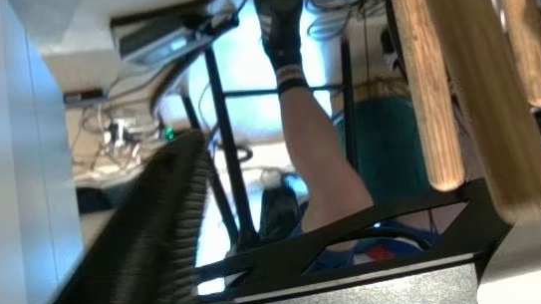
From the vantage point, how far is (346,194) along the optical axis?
4.105 ft

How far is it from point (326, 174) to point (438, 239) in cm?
101.4

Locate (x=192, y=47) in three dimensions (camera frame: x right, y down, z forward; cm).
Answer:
(-17.0, -22.9, 148.2)

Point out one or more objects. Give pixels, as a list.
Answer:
- light-wood chopsticks [488, 22]

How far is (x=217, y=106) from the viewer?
1671mm

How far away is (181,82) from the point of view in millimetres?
1703

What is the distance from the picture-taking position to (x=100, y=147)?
2.106 meters

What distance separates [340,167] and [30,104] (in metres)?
0.571

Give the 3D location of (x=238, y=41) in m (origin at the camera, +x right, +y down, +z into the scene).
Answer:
(-0.070, -0.244, 1.480)

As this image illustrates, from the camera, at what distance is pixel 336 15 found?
4.668ft

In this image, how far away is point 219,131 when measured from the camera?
171.4cm

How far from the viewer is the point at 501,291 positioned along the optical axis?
262mm

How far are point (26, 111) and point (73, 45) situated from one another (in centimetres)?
36.9

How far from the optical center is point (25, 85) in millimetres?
1189
